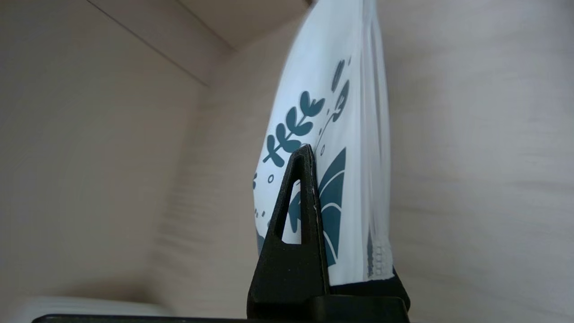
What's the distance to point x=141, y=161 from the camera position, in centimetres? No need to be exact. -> I'd say 34 cm.
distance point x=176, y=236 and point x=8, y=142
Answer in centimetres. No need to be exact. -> About 17 cm, straight-line.
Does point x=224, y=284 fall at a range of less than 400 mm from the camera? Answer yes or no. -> yes
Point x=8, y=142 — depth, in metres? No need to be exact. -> Approximately 0.26 m.
